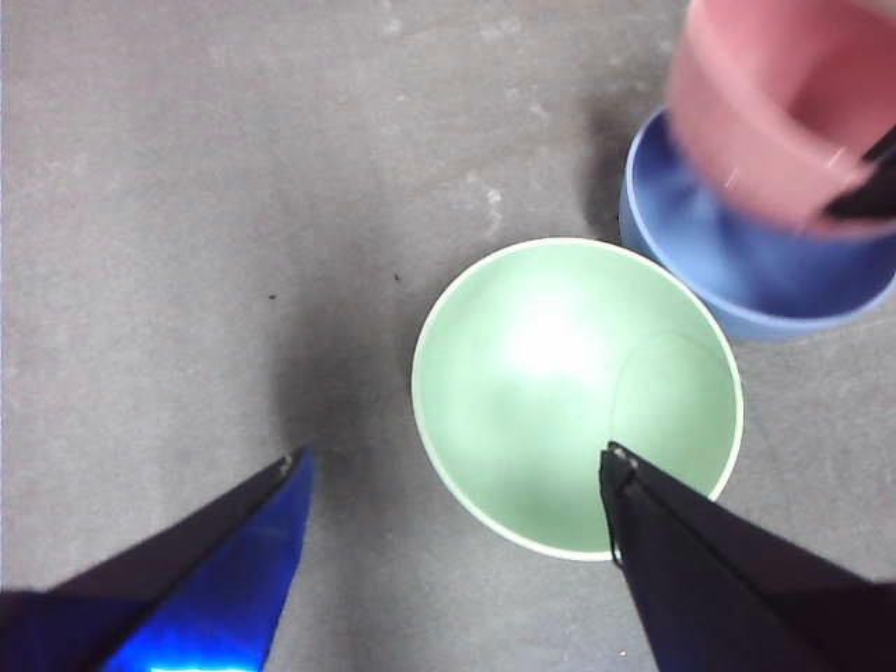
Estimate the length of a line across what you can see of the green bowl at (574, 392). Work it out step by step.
True size ≈ 14.8 cm
Opposite edges: (437, 471), (710, 315)
Apparent size = sqrt((710 - 437)^2 + (471 - 315)^2) = 314 px
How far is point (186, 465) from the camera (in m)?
0.34
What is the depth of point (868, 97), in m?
0.33
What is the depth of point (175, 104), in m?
0.43
